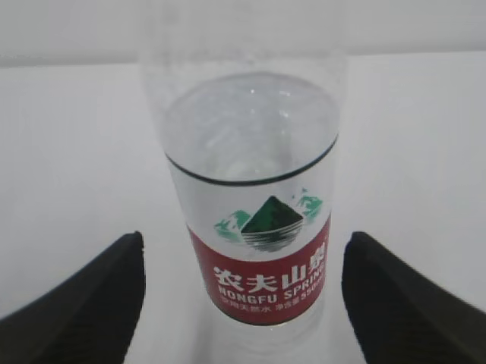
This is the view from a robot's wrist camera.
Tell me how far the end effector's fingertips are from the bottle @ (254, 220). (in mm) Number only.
10
